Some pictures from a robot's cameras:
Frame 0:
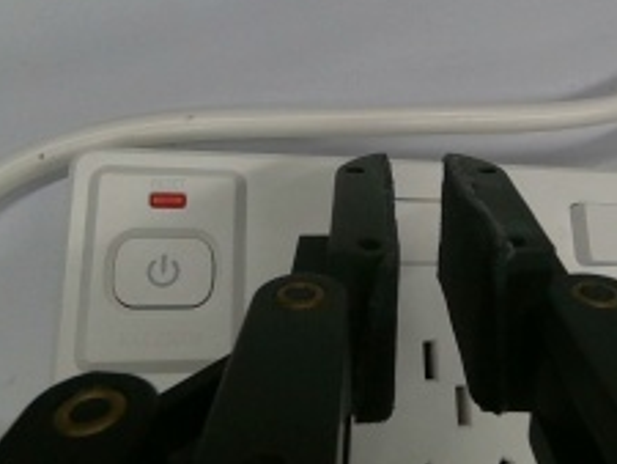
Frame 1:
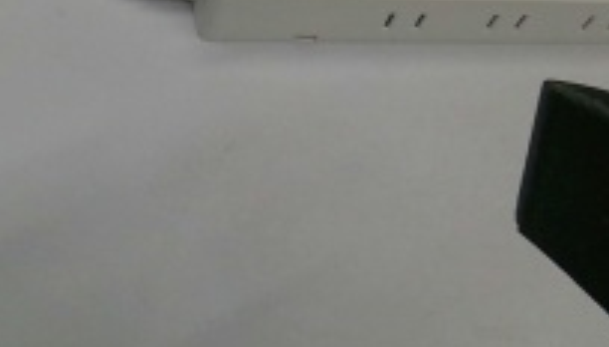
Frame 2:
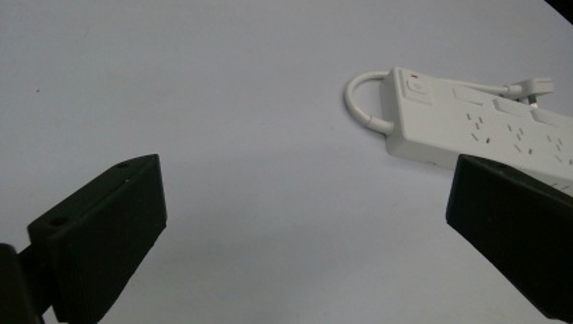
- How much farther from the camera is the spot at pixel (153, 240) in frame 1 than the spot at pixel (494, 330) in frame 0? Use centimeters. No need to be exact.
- 11 centimetres
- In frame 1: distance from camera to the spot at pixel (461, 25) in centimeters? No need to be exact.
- ~26 centimetres
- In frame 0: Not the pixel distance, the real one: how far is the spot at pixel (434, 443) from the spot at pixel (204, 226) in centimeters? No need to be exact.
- ~6 centimetres
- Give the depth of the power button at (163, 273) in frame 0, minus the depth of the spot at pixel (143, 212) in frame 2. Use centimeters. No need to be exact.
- 4 centimetres
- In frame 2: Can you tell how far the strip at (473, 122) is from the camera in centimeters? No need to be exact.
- ~26 centimetres
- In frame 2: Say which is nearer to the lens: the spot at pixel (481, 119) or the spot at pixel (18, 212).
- the spot at pixel (18, 212)
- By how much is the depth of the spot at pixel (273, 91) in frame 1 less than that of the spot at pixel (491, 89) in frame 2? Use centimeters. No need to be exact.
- 8 centimetres
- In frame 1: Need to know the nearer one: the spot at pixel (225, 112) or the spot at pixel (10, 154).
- the spot at pixel (10, 154)
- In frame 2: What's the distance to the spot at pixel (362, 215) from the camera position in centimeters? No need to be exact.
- ~21 centimetres
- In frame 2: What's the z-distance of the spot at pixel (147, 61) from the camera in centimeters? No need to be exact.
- ~23 centimetres
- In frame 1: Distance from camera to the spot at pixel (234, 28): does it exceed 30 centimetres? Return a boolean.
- false
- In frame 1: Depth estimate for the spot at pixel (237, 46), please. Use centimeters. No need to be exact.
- ~24 centimetres
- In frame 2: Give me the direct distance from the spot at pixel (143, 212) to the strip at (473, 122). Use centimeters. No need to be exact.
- ~28 centimetres
